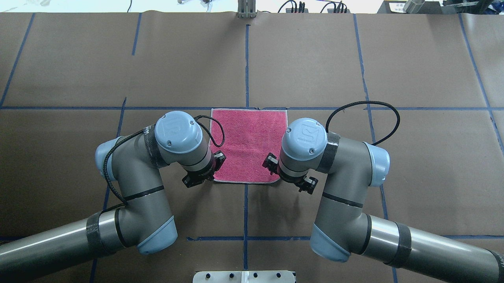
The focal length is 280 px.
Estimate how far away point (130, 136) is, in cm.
50.9
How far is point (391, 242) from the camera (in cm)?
47.1
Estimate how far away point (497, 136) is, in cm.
86.8
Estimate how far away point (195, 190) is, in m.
0.803
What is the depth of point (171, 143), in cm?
47.6
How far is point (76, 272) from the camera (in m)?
0.716
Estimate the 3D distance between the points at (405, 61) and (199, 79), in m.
0.726
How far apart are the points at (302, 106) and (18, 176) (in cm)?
88.1
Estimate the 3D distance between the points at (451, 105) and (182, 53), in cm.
92.3
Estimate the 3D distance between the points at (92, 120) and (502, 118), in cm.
132.3
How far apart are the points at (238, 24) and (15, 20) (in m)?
0.829
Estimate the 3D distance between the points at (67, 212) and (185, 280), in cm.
38.6
